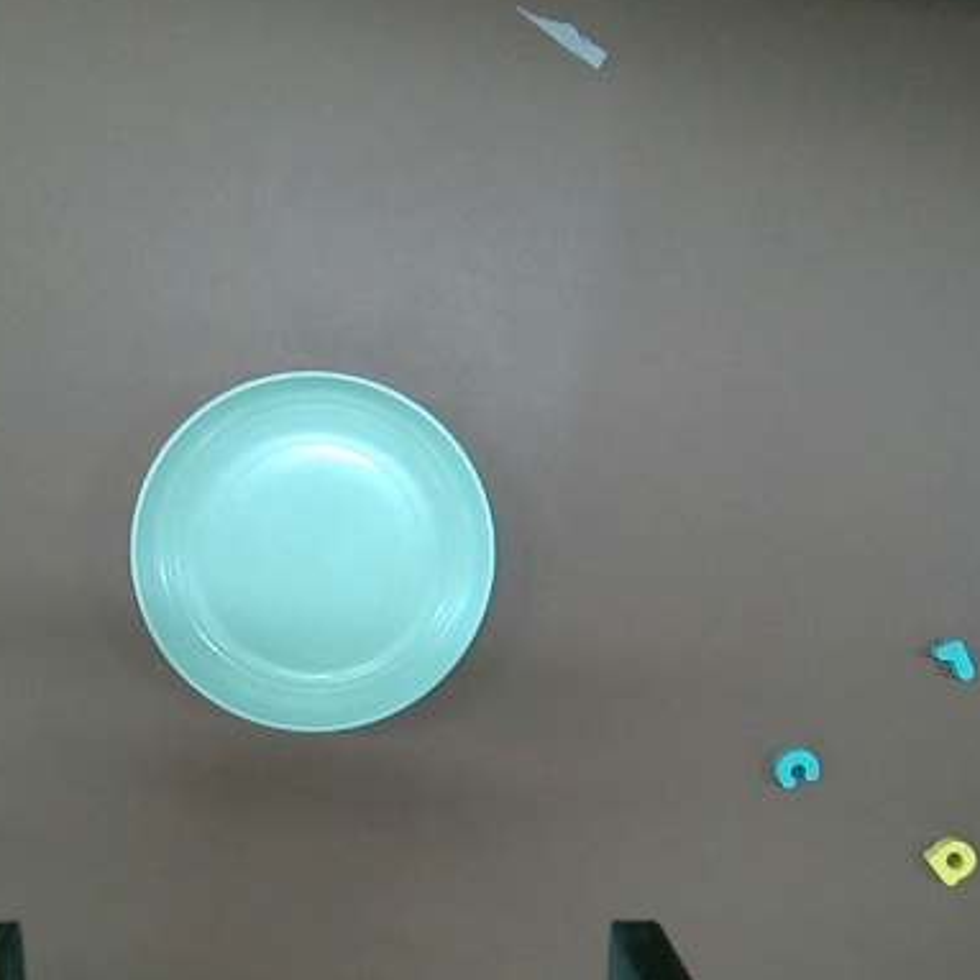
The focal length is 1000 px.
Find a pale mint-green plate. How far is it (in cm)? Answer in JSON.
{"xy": [313, 523], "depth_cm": 55.8}
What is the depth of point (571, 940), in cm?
59.7
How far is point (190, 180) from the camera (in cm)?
54.1
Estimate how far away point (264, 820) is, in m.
0.58
